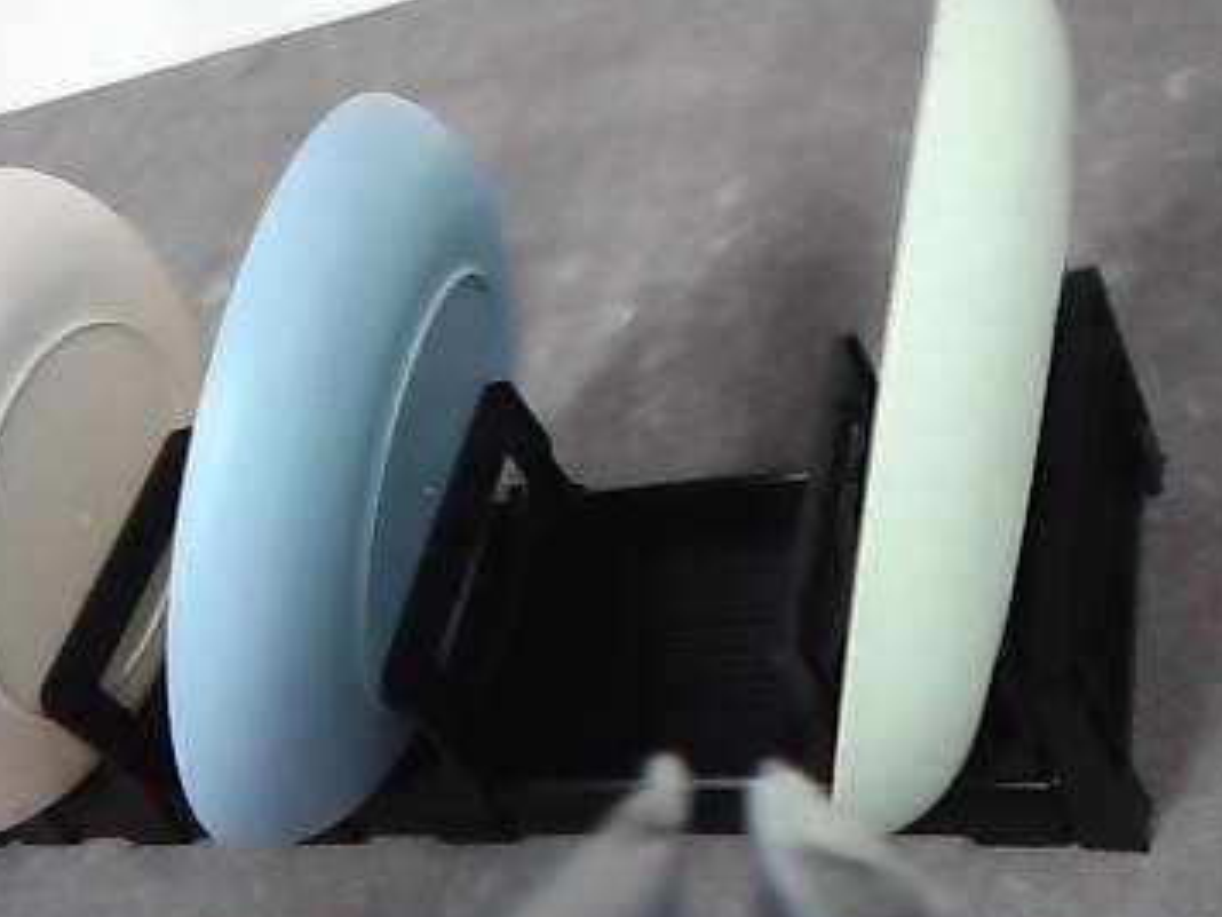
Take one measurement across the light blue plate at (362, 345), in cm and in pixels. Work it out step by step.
Real size ≈ 18.2 cm
Edge pixels: (232, 839), (425, 115)
Apparent size = sqrt((425 - 232)^2 + (839 - 115)^2) = 749 px
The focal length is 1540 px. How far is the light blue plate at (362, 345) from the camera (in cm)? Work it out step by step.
Distance = focal length * real size / apparent size = 1540 * 18.2 / 749 = 37.4 cm
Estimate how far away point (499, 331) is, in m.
0.455
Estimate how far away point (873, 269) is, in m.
0.538
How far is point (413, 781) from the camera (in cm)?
44.5
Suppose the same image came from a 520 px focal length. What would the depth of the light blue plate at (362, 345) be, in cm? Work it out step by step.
Distance = focal length * real size / apparent size = 520 * 18.2 / 749 = 12.6 cm
